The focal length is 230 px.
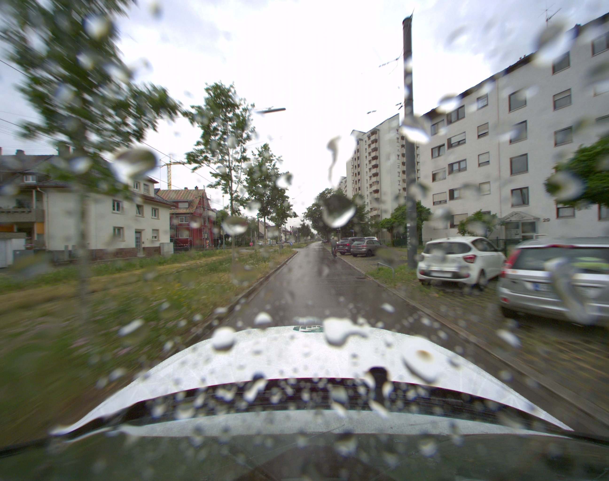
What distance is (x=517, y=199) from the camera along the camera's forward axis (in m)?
21.3

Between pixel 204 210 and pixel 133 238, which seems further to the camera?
pixel 204 210

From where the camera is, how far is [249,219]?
68946 millimetres

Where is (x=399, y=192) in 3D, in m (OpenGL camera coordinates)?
(27.63, 13.86, -69.33)

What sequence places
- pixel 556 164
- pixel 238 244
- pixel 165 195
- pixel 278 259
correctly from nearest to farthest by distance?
pixel 556 164
pixel 278 259
pixel 165 195
pixel 238 244

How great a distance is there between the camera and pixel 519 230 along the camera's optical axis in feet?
64.0

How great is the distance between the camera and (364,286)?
7.55 m

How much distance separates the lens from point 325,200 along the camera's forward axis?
59.8 m

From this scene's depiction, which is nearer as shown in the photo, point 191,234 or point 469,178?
point 469,178

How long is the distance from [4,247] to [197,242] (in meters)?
26.8

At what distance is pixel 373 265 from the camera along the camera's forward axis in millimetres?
12990

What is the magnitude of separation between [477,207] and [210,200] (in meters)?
45.8

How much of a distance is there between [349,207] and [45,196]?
51.9 m

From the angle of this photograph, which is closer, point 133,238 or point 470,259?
point 470,259

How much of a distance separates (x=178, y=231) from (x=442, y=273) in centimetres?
4469

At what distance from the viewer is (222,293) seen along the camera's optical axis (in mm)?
5735

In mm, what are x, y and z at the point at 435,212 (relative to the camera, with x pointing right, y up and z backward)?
(14946, 3114, -26933)

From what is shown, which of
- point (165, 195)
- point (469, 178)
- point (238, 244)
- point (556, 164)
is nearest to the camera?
point (556, 164)

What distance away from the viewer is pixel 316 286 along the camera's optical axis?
24.2 ft

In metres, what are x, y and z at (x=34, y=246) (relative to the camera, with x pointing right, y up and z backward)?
(-21.15, -0.55, -17.57)

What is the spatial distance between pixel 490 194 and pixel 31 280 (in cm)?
3104

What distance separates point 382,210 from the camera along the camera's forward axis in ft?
235

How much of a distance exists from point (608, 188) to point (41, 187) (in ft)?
116
